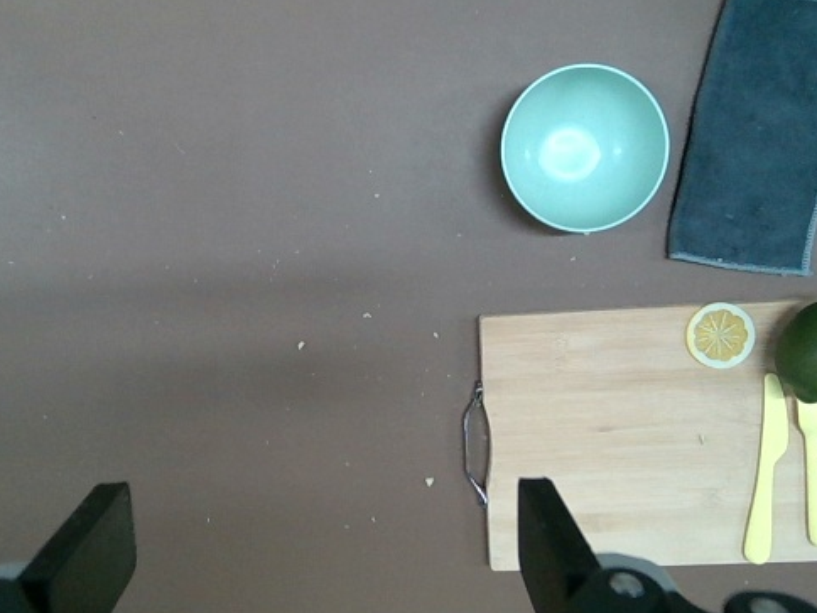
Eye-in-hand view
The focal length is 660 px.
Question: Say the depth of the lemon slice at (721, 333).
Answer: About 562 mm from the camera.

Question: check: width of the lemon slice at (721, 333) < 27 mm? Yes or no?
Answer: no

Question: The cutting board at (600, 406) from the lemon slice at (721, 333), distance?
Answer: Just about 121 mm.

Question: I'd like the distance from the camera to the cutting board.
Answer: The cutting board sits about 574 mm away.

